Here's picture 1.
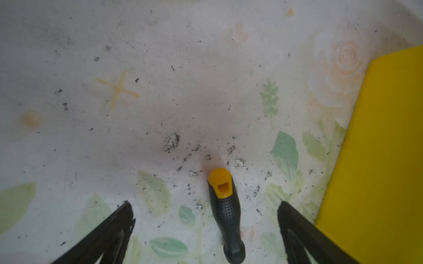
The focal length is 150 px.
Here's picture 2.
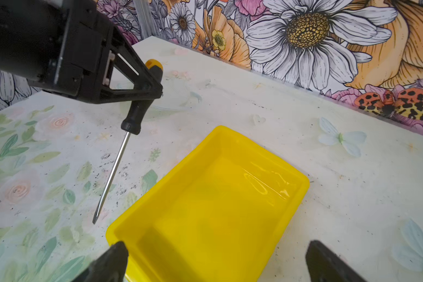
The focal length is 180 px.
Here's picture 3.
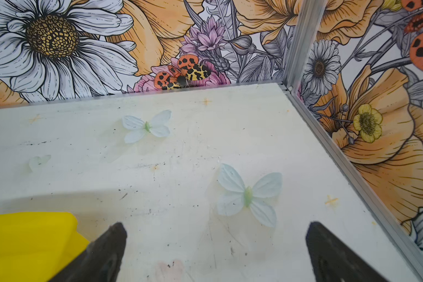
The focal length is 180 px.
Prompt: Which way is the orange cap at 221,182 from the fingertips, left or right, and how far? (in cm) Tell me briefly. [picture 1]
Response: About 1.3 cm right.

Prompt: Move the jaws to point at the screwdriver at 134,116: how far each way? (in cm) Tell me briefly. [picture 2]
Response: 9.3 cm left and 2.1 cm up, roughly.

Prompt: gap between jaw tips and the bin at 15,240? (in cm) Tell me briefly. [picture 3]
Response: Something like 23.8 cm.

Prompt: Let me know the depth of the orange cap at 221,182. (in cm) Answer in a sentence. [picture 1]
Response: The camera is 12.4 cm from the orange cap at 221,182.

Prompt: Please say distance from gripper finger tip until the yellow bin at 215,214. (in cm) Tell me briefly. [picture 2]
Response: Something like 23.0 cm.

